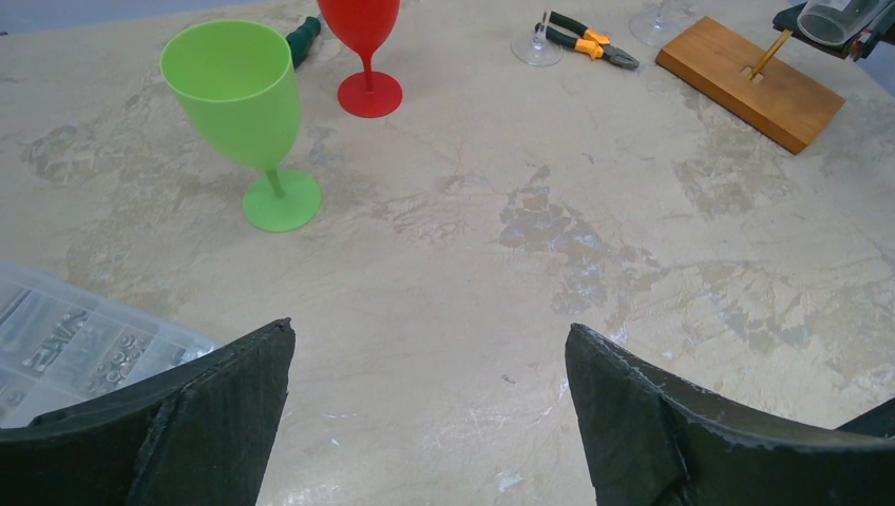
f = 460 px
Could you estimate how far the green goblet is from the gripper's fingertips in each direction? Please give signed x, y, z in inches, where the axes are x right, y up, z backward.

[-6.5, 6.5, -7.8]

